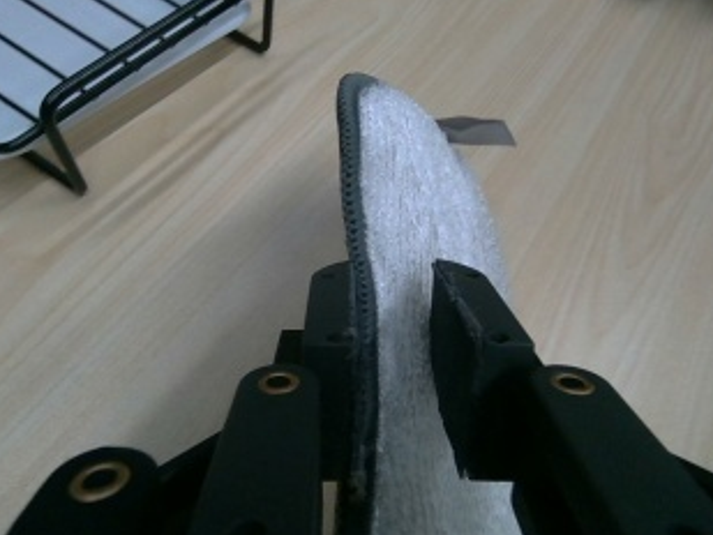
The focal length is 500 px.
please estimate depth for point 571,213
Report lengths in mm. 217
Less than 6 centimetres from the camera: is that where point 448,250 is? No
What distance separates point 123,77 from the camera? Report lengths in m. 0.163
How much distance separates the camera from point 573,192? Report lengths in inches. 8.8
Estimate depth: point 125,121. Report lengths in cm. 19.8
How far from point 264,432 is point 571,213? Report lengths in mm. 193
